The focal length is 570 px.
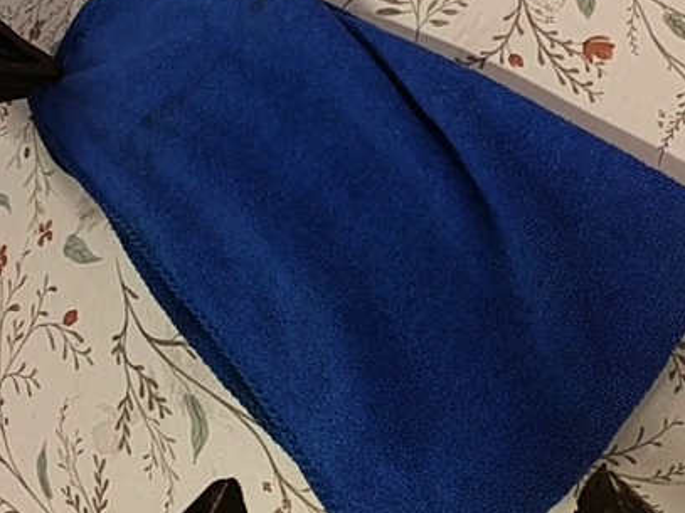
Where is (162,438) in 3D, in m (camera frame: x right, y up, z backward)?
(-0.074, -0.074, -0.219)

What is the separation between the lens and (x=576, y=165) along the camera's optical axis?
161mm

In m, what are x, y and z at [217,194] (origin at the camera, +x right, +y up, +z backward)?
(-0.048, 0.023, -0.215)

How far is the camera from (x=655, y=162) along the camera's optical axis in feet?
0.536

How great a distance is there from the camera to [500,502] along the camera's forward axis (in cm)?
15.1

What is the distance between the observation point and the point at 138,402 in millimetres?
227

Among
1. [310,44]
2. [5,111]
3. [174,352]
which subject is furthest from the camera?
[5,111]

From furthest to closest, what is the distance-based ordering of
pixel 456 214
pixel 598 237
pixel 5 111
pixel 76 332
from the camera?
pixel 5 111, pixel 76 332, pixel 456 214, pixel 598 237

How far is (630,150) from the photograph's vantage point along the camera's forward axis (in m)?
0.168

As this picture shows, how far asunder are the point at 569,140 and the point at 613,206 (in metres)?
0.024

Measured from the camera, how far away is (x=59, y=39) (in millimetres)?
323

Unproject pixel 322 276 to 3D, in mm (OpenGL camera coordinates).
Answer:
(-7, -7, -189)

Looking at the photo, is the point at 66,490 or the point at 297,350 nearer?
the point at 297,350

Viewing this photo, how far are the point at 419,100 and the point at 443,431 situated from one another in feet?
0.352

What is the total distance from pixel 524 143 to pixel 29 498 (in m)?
0.279

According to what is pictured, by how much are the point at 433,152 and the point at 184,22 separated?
0.144m

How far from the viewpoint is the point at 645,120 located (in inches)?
6.58

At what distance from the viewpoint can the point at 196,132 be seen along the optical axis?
0.746 ft

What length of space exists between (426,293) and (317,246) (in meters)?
0.041

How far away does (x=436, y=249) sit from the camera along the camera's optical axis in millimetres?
178

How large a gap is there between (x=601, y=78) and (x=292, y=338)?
0.454ft

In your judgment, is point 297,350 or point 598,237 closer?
point 598,237
